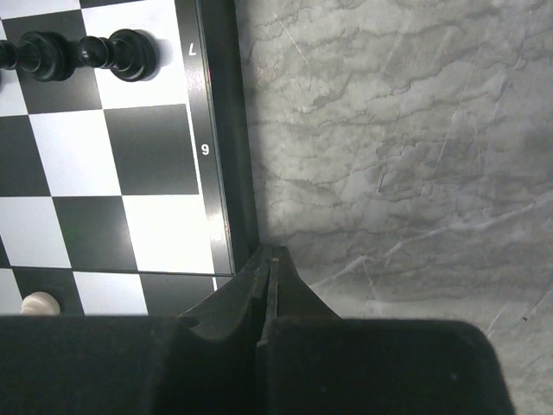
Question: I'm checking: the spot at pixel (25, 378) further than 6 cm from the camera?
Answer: nope

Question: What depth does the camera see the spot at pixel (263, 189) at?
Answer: 14.6 cm

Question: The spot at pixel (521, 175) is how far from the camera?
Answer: 12.2 cm

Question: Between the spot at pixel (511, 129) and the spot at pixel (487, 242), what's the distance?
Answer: 4.0 cm

